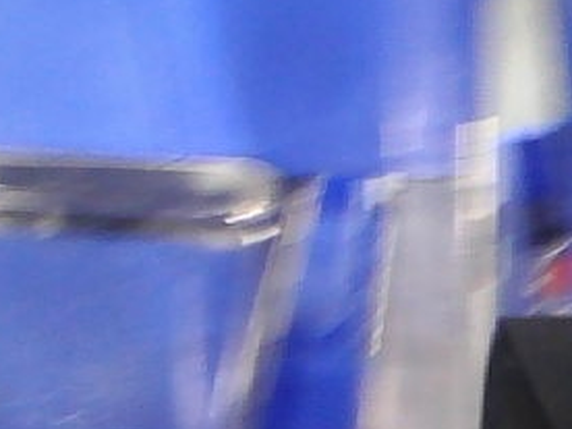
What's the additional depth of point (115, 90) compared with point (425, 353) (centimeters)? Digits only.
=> 5.8
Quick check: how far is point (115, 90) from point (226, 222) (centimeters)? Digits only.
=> 7.6
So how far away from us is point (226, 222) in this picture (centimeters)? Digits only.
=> 45.1
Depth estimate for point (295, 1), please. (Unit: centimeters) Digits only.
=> 39.5
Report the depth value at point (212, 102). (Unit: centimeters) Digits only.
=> 43.3
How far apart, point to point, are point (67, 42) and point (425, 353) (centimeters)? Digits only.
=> 19.2
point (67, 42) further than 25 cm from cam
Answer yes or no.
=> yes
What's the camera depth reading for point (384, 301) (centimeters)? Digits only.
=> 40.6
